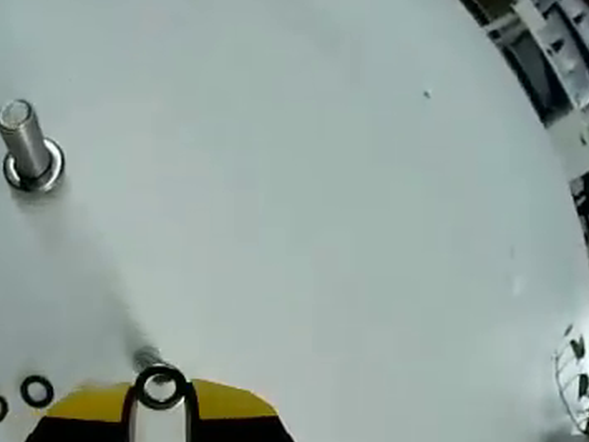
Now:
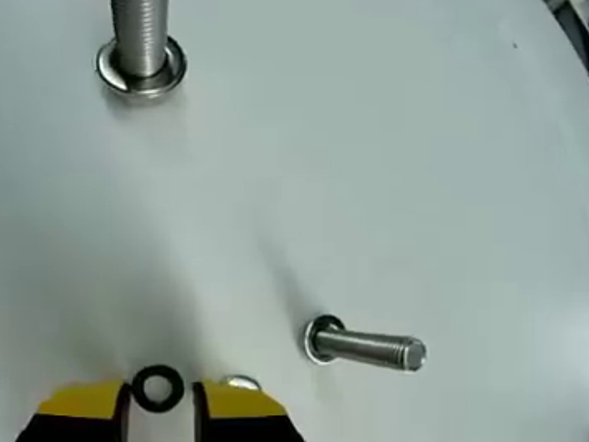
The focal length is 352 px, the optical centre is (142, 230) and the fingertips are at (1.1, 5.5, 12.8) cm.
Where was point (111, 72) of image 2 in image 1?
[12, 171]
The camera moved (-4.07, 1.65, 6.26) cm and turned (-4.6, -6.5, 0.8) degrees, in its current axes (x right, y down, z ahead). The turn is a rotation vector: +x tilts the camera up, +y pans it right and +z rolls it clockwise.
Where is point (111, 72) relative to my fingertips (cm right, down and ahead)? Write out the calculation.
Match in image 1: (12, 171)
Lens distortion: too large to triangulate
Estimated depth ≈ 13.4 cm
Right of the camera ≈ -1.3 cm
Down from the camera ≈ -6.5 cm
From the fingertips = (right, down, depth) - fingertips = (-1.3, -6.5, 13.4) - (1.1, 5.5, 12.8) = (-2.4, -12.0, 0.6) cm
Is that point where the fingertips would close? no
